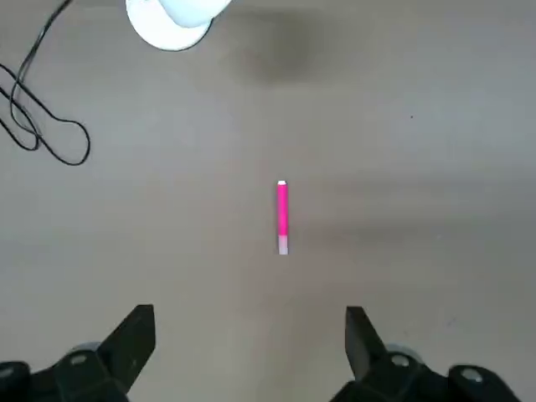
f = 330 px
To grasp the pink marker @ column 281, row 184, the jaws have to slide right.
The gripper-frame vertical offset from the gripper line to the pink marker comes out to 3 cm up.
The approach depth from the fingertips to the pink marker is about 42 cm.
